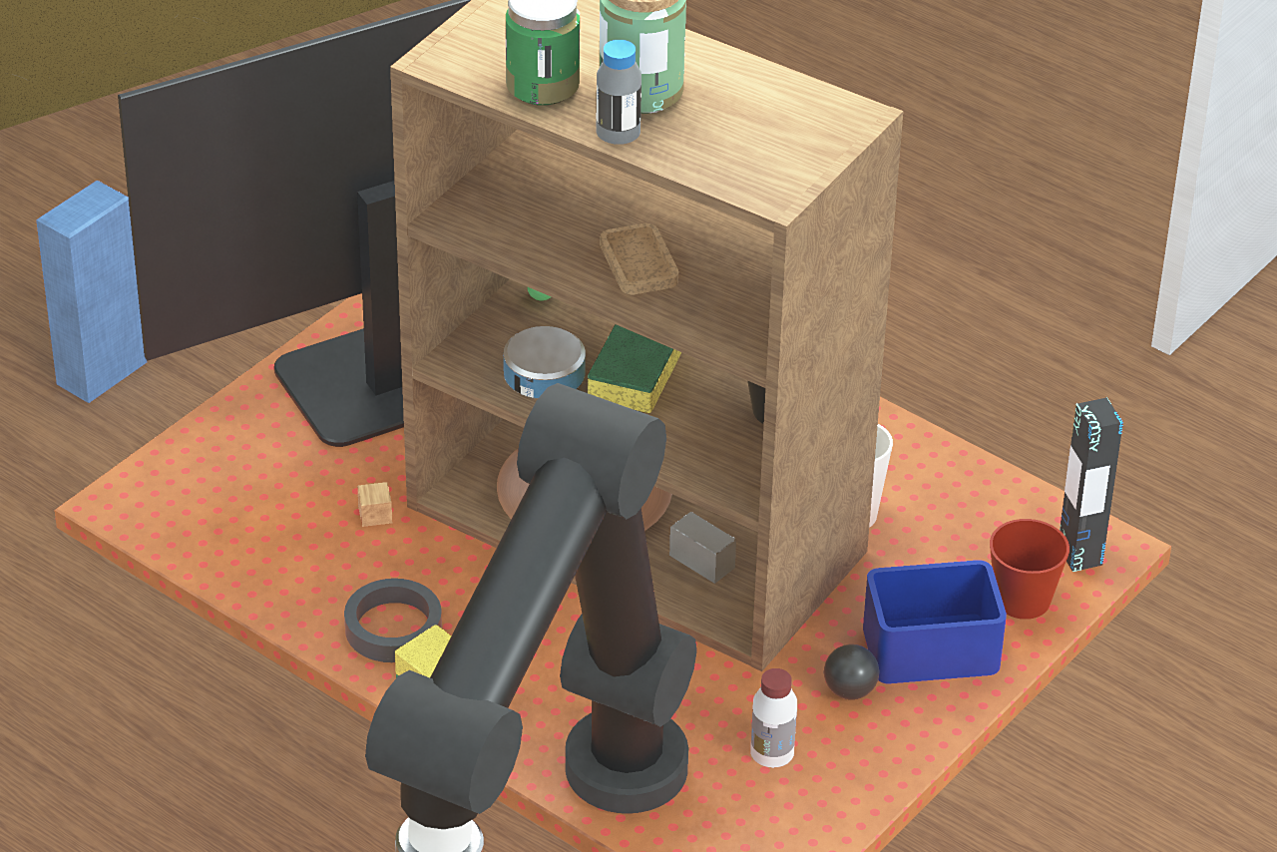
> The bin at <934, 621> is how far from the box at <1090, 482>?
0.2 m.
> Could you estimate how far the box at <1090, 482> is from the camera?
3.6 m.
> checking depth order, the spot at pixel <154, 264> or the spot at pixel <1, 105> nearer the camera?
The spot at pixel <154, 264>.
